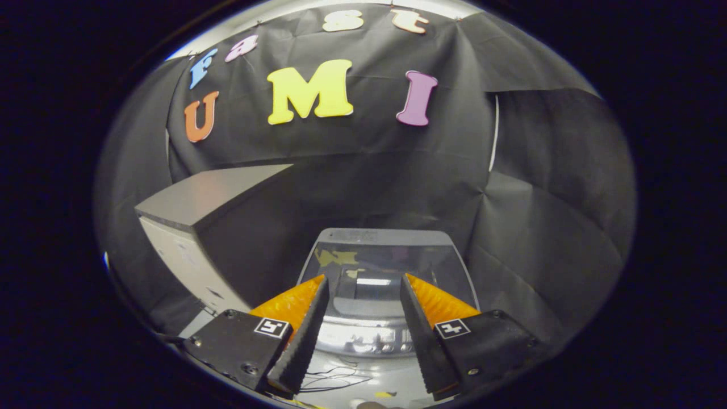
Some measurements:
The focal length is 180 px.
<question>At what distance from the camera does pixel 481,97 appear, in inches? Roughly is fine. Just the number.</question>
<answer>21</answer>
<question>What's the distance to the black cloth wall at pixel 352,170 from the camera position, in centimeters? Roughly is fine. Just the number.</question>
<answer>79</answer>
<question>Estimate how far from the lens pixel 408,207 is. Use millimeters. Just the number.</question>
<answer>924</answer>
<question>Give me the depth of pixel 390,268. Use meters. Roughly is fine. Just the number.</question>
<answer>0.44</answer>
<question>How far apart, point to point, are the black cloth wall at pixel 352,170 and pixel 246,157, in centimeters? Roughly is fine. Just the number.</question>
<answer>52</answer>
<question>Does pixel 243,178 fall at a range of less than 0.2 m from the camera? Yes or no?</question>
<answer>no</answer>
